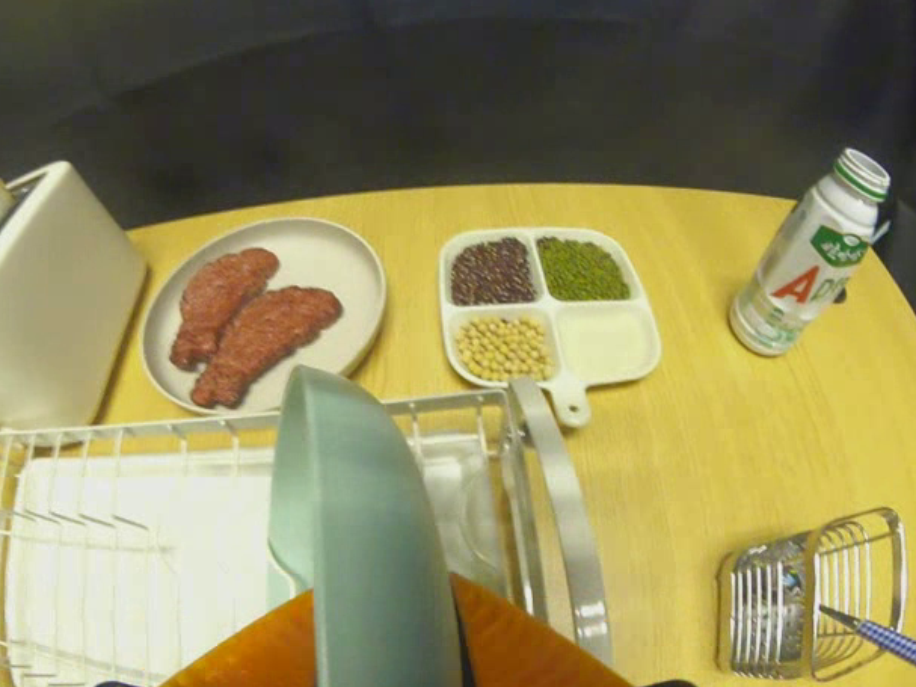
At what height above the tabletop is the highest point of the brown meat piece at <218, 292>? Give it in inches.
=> It reaches 0.9 in.
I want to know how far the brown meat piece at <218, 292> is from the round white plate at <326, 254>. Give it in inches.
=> About 3.9 in.
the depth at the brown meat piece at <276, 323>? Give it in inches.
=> It's 14.1 in away.
